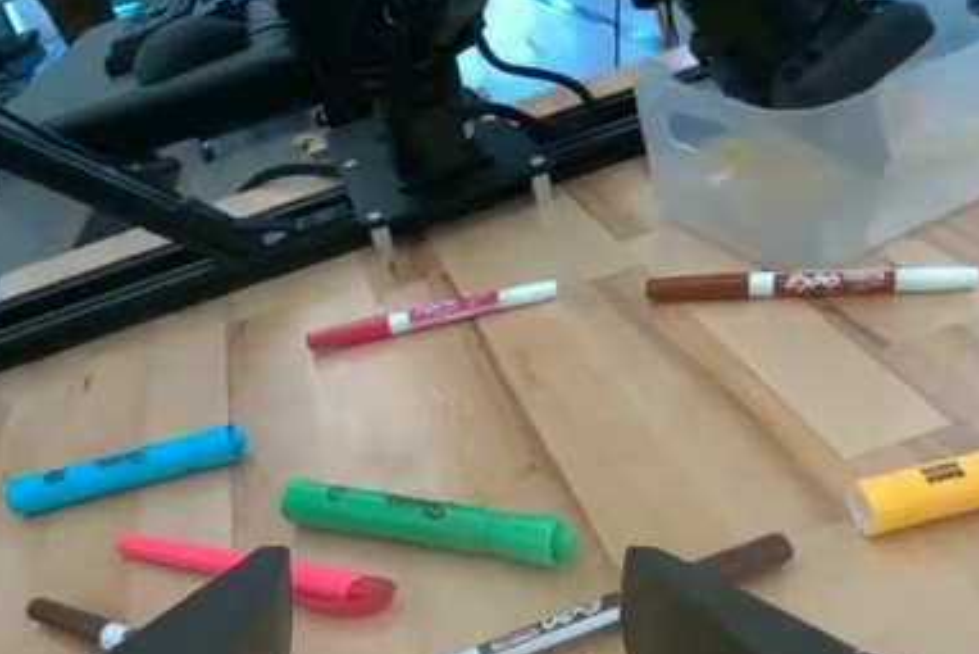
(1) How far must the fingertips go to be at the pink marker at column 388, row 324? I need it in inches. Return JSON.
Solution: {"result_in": 13.6}
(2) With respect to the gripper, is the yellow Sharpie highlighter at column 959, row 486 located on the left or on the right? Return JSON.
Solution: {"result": "right"}
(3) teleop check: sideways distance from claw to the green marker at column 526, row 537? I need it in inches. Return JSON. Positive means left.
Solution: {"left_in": -1.5}
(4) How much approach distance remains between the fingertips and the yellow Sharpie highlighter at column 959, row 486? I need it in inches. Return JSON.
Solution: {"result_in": 5.5}
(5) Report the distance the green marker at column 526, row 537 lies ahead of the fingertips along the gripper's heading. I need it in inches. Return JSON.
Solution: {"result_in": 6.5}
